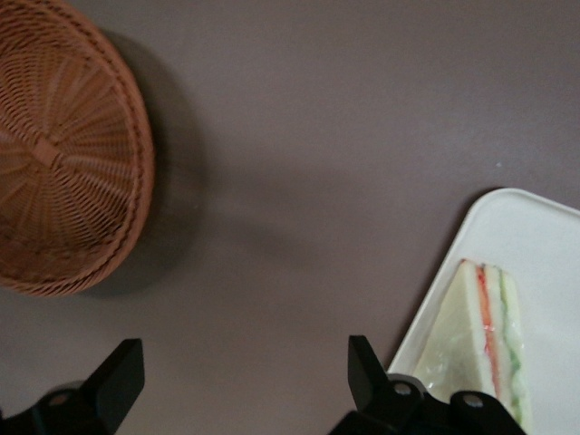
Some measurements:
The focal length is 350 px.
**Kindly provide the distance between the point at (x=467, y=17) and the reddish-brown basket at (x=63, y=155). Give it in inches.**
16.3 inches

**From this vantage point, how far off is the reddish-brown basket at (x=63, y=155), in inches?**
14.8 inches

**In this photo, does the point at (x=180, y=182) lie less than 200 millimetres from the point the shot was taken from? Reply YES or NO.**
NO

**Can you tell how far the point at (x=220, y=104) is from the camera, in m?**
0.347 metres

